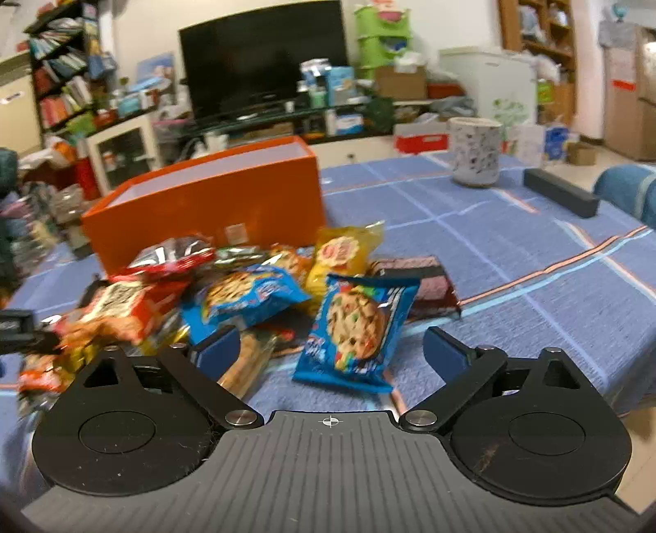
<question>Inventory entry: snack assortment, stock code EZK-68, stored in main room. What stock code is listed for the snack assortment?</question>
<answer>EZK-68</answer>
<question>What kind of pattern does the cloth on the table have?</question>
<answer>Stripes and crossing lines</answer>
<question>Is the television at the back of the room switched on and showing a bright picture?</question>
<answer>No, its screen is dark.</answer>
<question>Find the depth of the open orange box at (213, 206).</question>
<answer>The distance from the camera to the open orange box at (213, 206) is 11.8 inches.</answer>
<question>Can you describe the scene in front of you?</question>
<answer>My gripper is facing a cloth-covered table with a pile of colourful snack packets next to an orange box. A patterned cup and a dark, bar-shaped object sit farther back on the table. Behind it is a cluttered room with a television, shelves of books, green bins and cardboard boxes.</answer>
